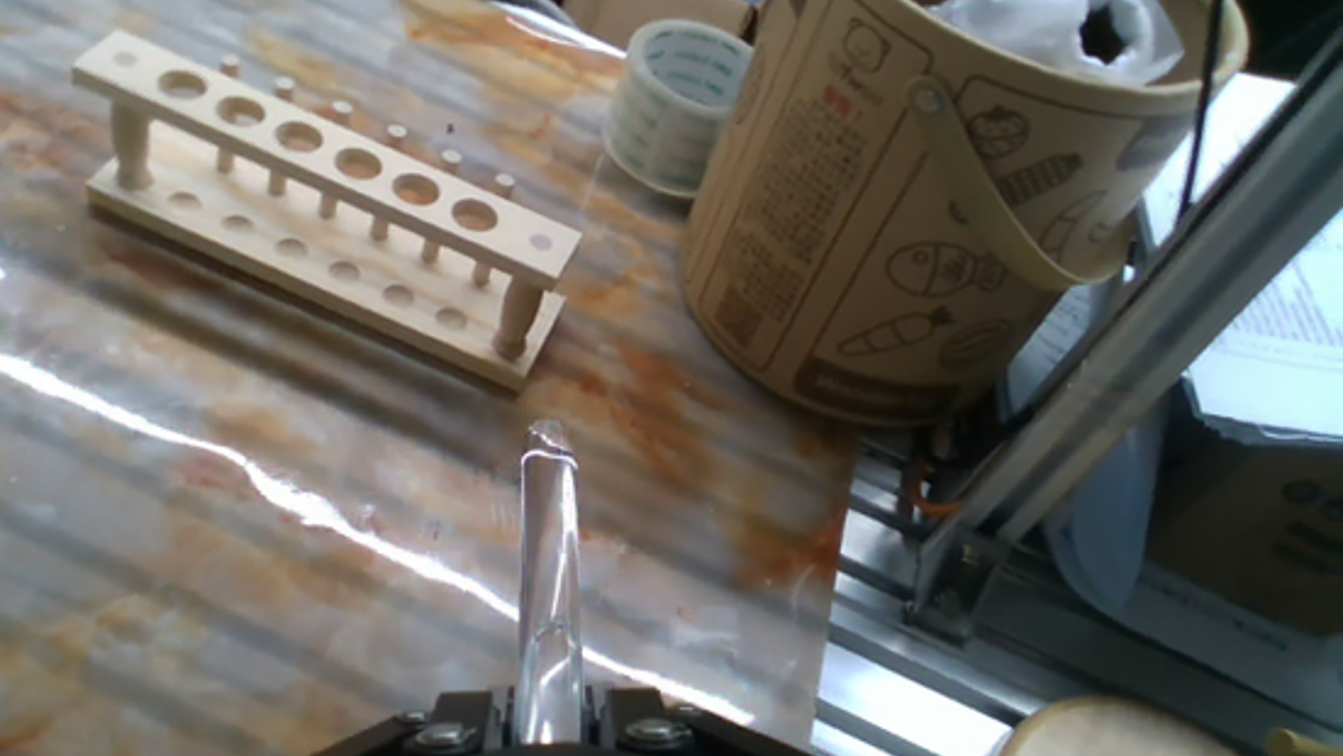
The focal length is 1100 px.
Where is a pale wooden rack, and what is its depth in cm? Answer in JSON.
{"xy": [371, 210], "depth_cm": 48.9}
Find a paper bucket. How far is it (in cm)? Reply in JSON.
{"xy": [934, 171], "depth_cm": 46.5}
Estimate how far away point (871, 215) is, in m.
0.494
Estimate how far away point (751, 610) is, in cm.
49.8
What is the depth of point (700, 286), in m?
0.601
